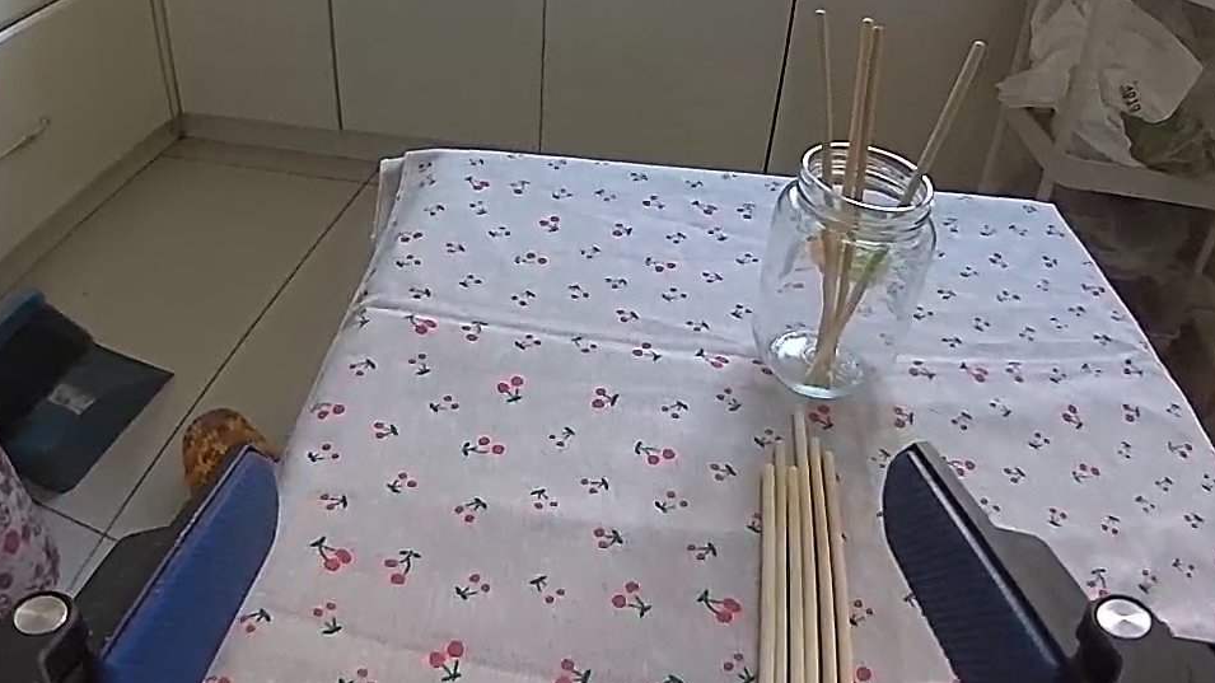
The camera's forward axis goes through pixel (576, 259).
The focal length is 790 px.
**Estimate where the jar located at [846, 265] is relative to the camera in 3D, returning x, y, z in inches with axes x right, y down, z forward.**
(4.9, 0.5, 13.6)

